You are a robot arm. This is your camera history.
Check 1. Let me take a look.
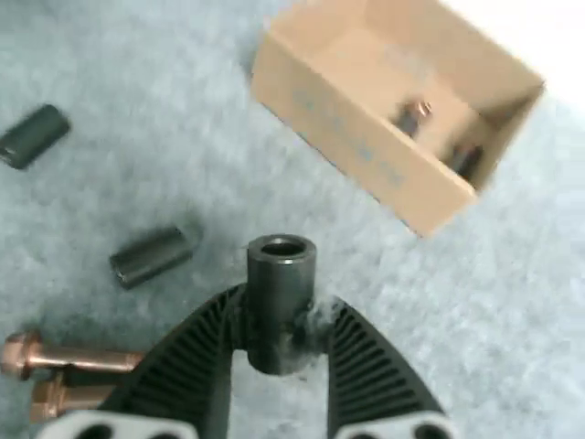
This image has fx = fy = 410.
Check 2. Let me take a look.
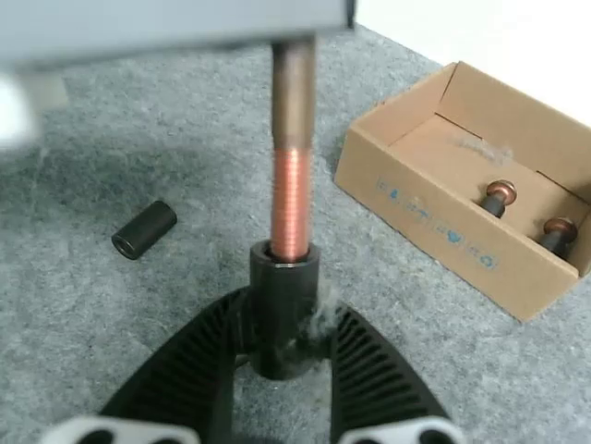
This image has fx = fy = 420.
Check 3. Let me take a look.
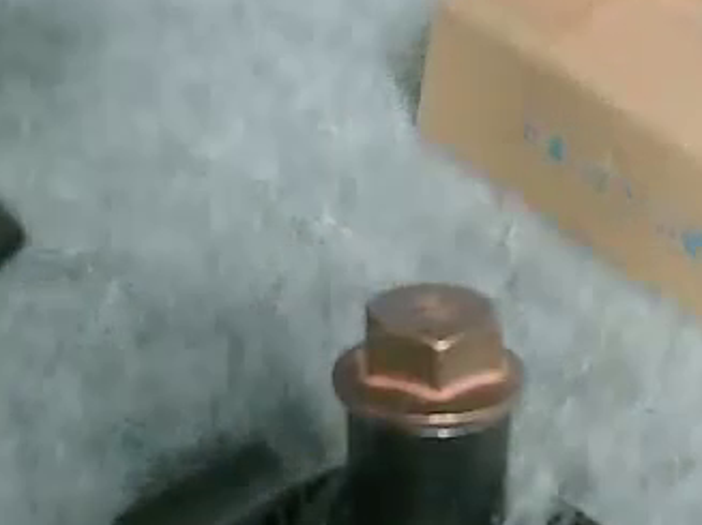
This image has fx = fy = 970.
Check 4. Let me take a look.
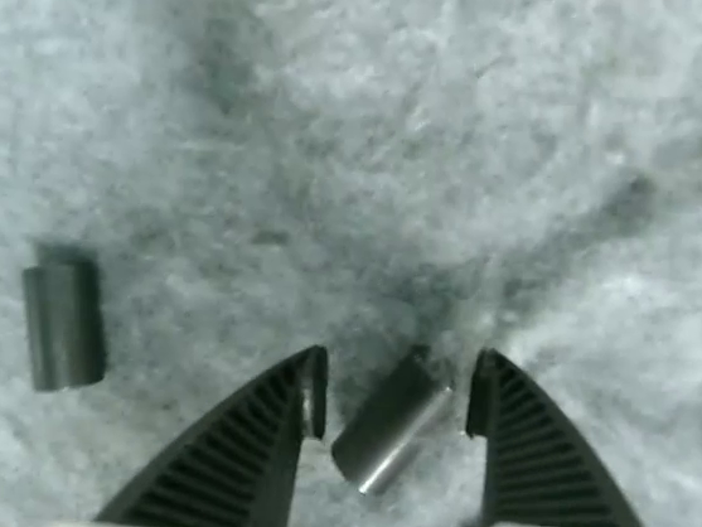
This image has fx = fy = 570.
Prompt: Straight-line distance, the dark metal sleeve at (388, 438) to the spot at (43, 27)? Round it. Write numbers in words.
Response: fifteen centimetres

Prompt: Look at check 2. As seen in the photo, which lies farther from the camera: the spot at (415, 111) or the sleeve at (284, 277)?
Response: the spot at (415, 111)

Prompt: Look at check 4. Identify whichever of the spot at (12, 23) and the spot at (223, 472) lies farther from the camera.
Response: the spot at (12, 23)

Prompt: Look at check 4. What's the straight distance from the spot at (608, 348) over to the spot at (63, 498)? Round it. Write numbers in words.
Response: sixteen centimetres

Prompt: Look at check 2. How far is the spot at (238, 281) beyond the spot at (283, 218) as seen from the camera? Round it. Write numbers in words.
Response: fourteen centimetres

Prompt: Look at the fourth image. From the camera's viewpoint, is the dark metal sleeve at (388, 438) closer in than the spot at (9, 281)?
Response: yes

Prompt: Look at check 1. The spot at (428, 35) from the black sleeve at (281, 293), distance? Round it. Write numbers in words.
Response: thirty centimetres

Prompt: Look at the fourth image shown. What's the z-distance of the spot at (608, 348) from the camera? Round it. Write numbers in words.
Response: thirteen centimetres

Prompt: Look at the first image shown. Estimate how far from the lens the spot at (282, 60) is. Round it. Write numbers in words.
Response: twenty-four centimetres

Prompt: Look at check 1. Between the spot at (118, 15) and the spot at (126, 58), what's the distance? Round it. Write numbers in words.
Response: four centimetres

